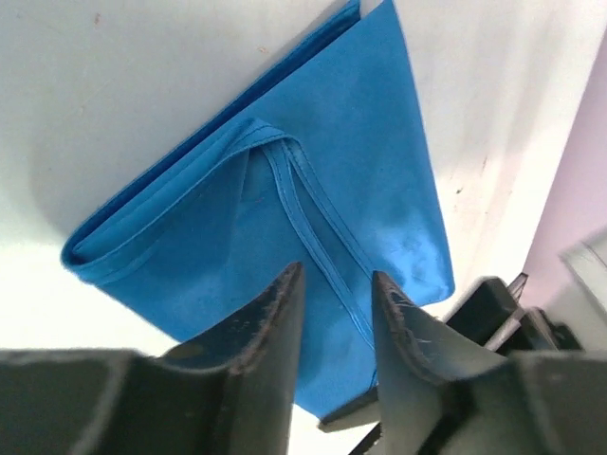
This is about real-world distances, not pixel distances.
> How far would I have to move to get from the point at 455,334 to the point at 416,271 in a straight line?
8.5 in
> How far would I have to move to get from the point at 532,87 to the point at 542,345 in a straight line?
12.0 in
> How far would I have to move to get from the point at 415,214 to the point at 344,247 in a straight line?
2.1 in
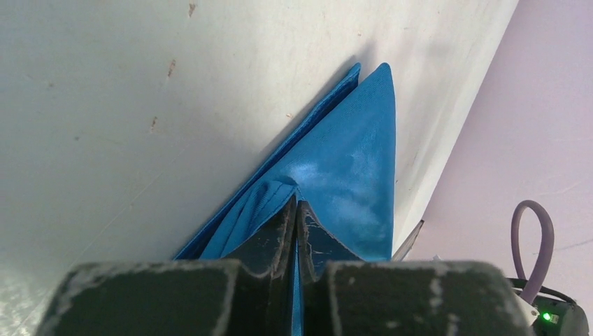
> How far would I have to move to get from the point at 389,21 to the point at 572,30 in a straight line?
21.6 in
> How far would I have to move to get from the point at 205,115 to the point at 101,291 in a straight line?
2.6 in
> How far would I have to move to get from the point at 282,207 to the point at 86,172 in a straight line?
2.8 in
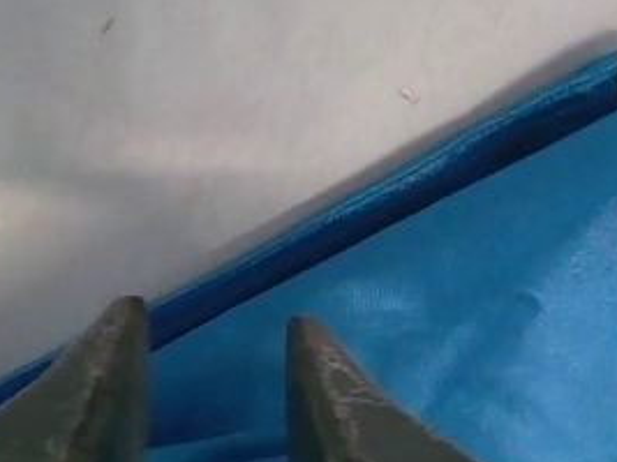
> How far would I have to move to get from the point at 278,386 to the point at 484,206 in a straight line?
2.0 in
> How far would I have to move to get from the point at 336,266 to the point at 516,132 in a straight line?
1.7 in
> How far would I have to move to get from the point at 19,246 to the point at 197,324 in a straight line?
1.5 in
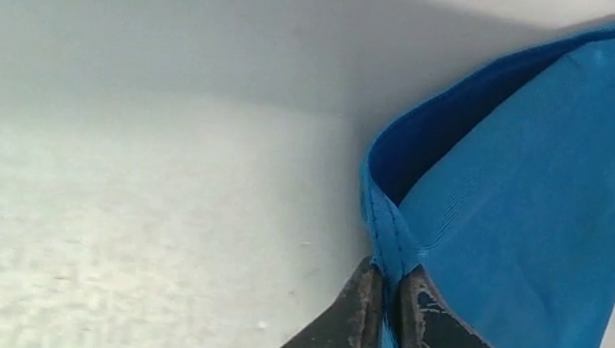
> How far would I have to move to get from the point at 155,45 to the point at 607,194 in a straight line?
10.1 in
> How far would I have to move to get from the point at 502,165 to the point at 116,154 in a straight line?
5.8 in
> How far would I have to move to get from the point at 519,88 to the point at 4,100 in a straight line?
6.9 in
